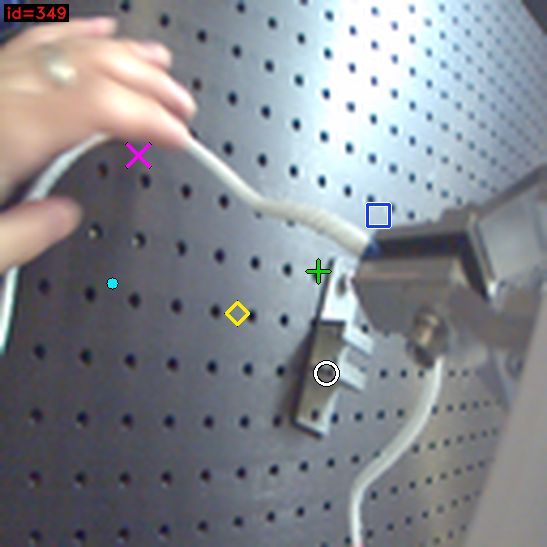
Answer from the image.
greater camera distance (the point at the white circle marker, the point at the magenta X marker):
point at the white circle marker
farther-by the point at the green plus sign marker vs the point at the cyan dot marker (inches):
3.3
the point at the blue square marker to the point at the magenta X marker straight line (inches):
7.4
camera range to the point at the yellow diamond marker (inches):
10.7
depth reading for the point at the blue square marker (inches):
13.5
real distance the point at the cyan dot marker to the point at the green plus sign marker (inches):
5.6
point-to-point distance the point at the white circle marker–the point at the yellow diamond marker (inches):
2.5
